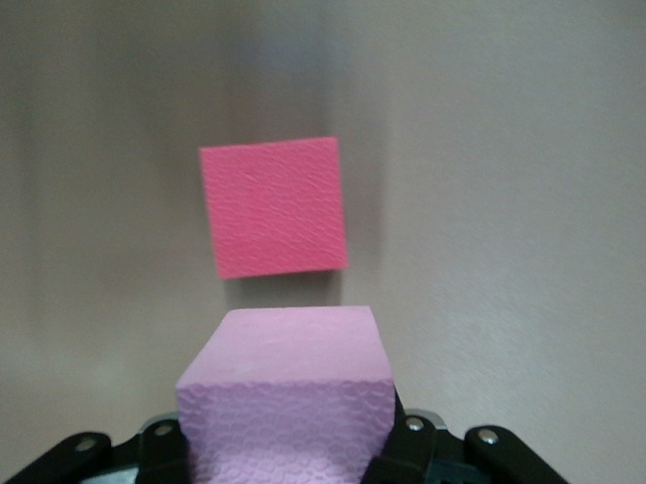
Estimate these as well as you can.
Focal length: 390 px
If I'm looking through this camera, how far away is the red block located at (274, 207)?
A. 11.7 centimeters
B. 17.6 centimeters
B.
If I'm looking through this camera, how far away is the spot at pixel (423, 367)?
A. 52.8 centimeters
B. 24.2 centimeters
B.
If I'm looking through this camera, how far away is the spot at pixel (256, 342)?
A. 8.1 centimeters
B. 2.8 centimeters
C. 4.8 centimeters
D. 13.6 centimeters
D.
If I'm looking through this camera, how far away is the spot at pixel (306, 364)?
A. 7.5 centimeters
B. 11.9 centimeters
B.
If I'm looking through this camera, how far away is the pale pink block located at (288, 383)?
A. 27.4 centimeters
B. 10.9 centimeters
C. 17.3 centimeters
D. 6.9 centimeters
B.
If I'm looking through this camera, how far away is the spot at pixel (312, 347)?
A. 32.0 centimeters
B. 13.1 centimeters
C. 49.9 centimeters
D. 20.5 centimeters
B.
